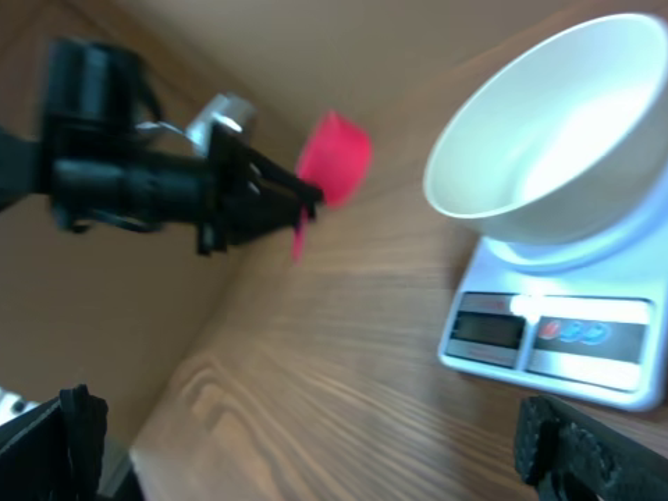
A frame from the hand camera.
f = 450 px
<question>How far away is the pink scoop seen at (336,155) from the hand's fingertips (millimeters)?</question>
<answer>325 mm.</answer>
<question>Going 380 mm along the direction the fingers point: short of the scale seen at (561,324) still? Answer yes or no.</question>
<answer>No.</answer>
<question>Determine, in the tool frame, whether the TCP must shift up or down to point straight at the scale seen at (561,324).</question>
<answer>Down.</answer>
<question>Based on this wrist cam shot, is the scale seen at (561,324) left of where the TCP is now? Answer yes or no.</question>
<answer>No.</answer>
